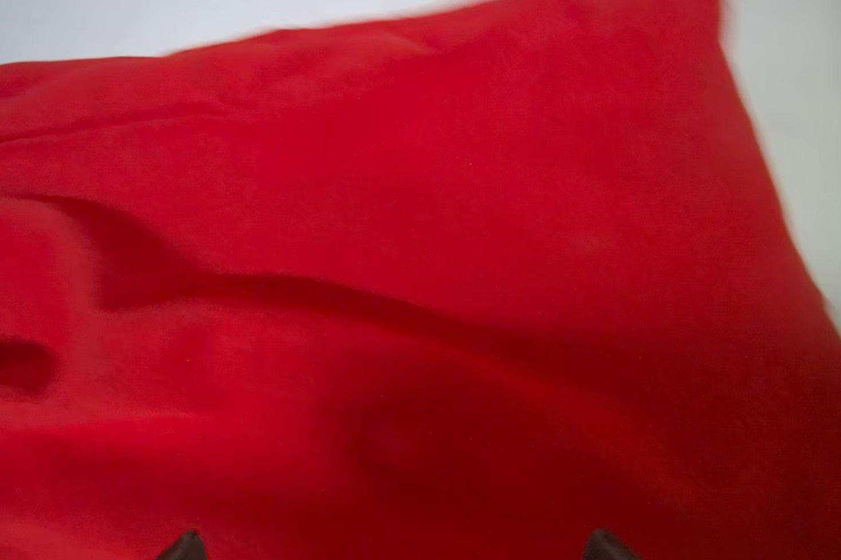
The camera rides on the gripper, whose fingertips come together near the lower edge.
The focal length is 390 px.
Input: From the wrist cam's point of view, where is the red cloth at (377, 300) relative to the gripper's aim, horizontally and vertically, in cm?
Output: Left by 0.6 cm; up by 2.3 cm
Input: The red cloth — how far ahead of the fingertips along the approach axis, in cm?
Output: About 9.2 cm
